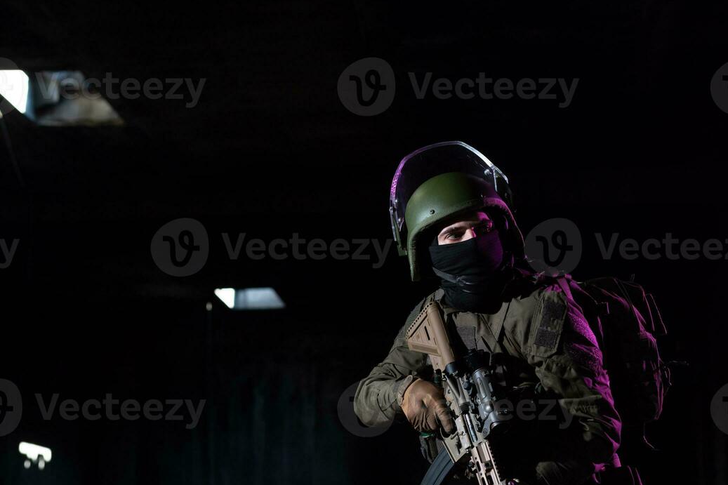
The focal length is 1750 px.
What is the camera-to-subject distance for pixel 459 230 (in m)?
4.43

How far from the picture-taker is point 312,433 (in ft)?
44.7

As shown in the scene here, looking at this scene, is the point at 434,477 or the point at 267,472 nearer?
the point at 434,477

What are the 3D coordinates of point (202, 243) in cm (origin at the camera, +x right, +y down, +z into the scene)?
(-120, 1, 1312)

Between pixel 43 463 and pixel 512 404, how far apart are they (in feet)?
32.7

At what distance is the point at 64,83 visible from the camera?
961cm

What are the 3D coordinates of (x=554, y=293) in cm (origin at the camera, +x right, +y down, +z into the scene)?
(46, 12, 420)

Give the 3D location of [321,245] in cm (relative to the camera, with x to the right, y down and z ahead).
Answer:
(-31, 2, 1284)

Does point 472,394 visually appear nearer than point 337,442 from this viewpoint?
Yes

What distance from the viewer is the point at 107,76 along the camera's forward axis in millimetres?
9331

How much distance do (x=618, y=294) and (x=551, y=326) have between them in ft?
2.06

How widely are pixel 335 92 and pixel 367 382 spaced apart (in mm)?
5198

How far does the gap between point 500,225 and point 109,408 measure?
377 inches

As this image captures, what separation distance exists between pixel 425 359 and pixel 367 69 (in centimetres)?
473

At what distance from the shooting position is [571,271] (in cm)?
1232

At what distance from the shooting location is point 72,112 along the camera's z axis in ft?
34.2

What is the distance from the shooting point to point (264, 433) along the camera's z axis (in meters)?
13.7

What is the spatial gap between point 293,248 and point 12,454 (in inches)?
102

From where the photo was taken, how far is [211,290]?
1352cm

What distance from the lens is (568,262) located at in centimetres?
1213
